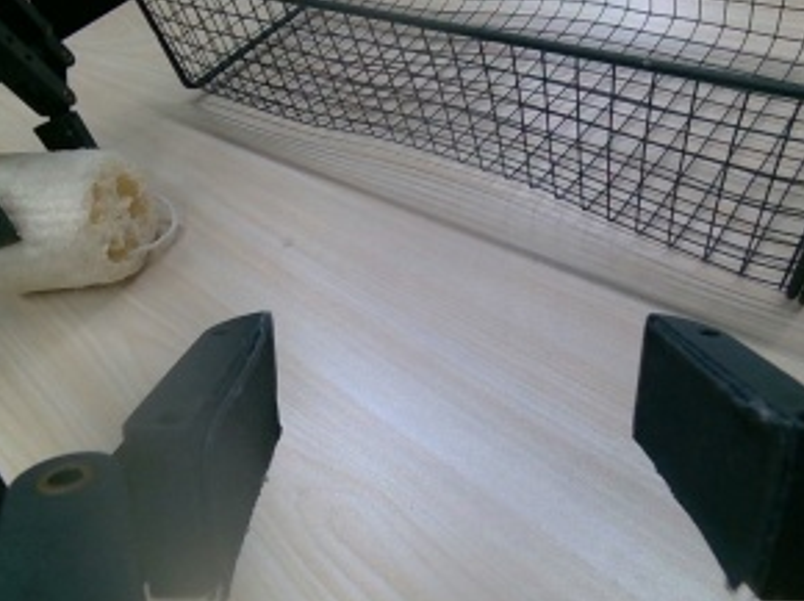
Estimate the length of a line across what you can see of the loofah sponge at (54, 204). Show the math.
Actual size ≈ 6.0 cm
Opposite edges: (52, 154), (59, 287)
Apparent size = √((59 − 52)² + (287 − 154)²) = 133 px
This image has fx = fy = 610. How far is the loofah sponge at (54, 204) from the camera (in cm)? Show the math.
Distance = focal length × actual size ÷ apparent size = 610 × 6.0 ÷ 133 = 27.5 cm
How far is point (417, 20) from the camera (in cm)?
22.0
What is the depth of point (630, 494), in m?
0.175
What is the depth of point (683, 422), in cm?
8.8
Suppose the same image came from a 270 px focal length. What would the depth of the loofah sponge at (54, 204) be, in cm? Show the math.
Distance = focal length × actual size ÷ apparent size = 270 × 6.0 ÷ 133 = 12.2 cm
